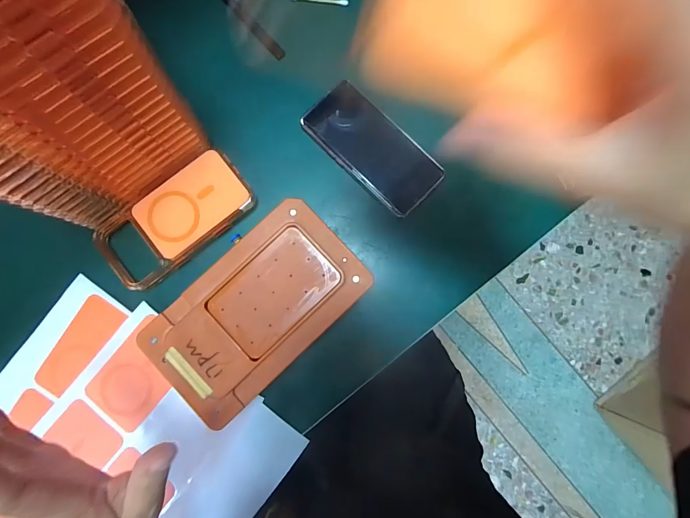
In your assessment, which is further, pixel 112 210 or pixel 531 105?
pixel 112 210

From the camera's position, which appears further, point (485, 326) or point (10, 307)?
point (485, 326)

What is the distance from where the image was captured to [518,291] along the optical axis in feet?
3.80

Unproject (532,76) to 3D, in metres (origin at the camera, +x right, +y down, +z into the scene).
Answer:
(0.074, -0.072, 0.138)

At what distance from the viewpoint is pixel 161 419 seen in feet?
1.14

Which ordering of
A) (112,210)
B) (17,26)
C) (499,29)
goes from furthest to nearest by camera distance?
1. (112,210)
2. (17,26)
3. (499,29)

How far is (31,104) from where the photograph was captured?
0.673 feet

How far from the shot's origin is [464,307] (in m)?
1.15

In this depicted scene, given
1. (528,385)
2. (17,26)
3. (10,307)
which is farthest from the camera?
(528,385)

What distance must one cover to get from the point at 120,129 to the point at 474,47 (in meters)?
0.27

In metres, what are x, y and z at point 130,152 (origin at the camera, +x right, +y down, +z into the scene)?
(-0.193, -0.095, 0.296)

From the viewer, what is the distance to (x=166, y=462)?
7.16 inches

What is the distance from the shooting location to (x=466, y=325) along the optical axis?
3.758 ft

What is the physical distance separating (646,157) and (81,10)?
0.29 m

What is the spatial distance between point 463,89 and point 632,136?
65 millimetres

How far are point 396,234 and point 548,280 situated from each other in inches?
39.67

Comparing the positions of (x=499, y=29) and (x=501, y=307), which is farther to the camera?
(x=501, y=307)

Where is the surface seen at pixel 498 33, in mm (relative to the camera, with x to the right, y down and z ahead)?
(58, -86, 133)

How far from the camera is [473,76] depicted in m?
0.14

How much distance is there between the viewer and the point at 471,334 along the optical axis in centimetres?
114.7

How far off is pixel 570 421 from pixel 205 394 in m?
1.29

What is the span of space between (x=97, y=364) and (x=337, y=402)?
258 mm

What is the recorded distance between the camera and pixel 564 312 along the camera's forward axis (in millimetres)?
1167
